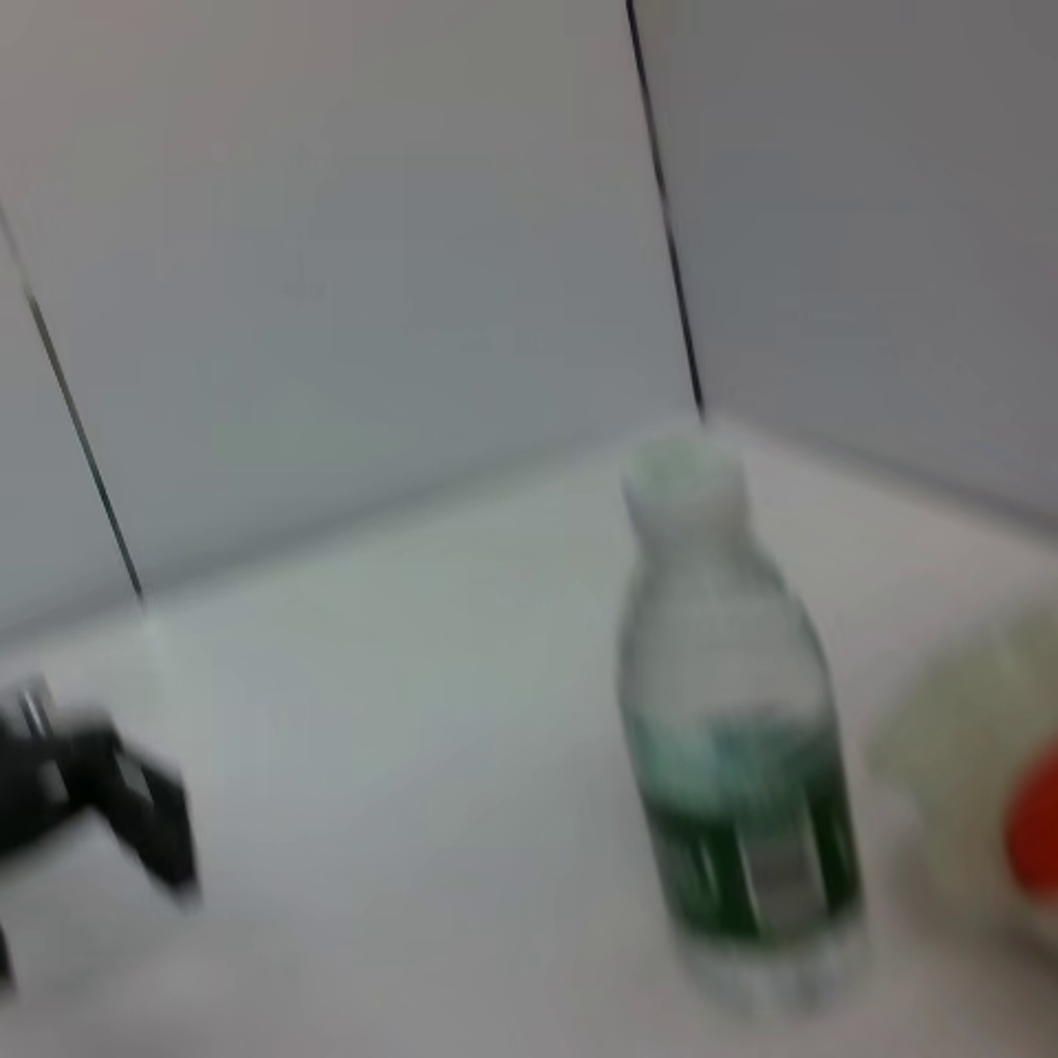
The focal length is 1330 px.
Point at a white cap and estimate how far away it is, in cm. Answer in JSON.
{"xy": [684, 486], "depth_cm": 34.5}
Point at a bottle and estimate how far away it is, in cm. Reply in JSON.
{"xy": [721, 671], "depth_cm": 35.9}
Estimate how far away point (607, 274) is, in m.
0.87
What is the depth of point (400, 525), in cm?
85.5
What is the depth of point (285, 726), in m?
0.65
